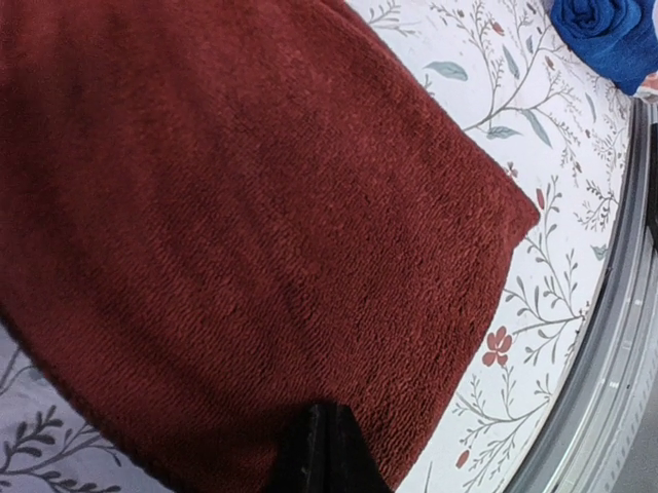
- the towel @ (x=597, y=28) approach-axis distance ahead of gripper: 0.172 meters
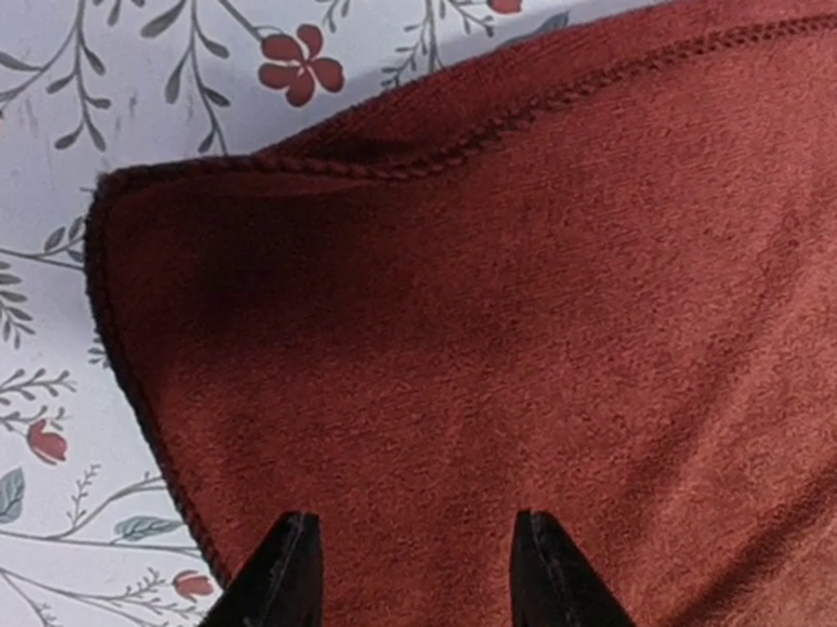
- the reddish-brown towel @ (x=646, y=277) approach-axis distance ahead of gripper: 0.067 meters
